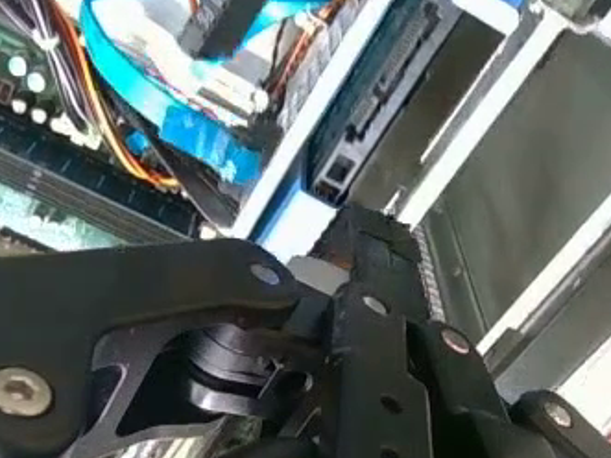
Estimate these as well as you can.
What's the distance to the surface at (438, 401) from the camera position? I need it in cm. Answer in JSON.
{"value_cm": 10.9}
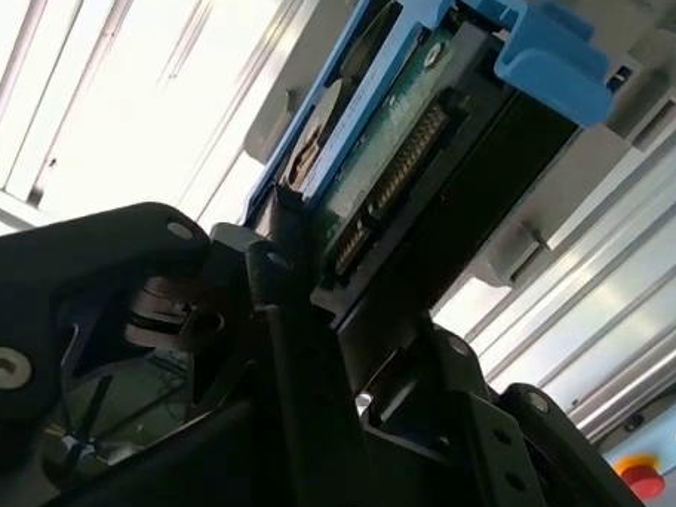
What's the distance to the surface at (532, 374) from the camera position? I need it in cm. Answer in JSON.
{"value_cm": 47.4}
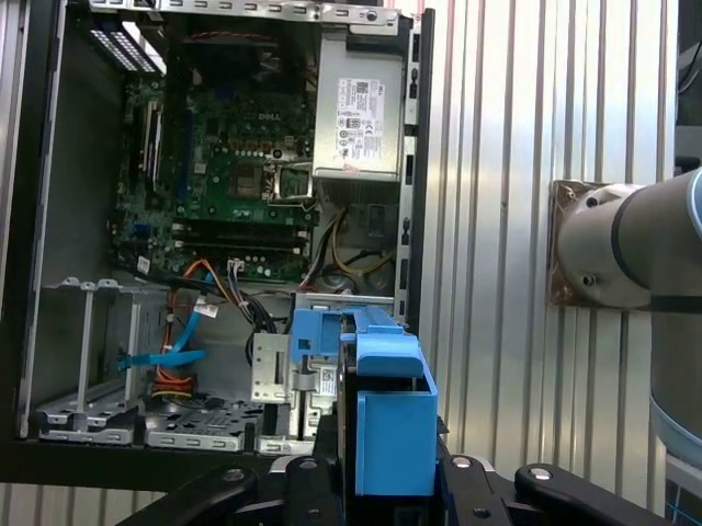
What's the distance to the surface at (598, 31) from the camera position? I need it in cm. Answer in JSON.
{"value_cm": 56.5}
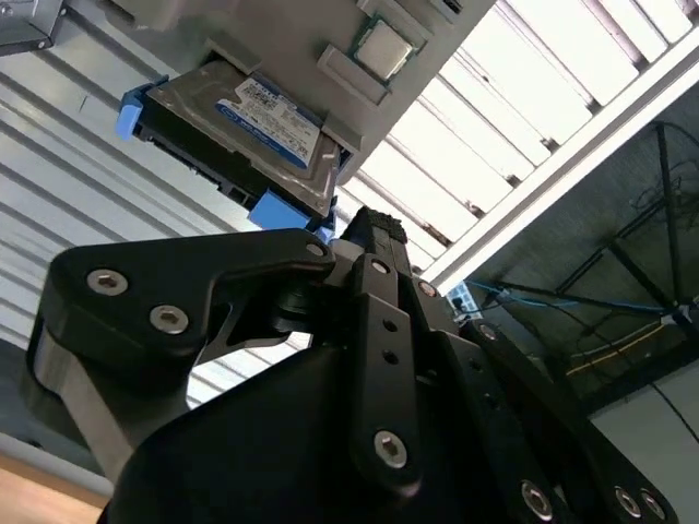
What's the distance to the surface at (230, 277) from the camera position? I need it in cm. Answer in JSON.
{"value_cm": 9.0}
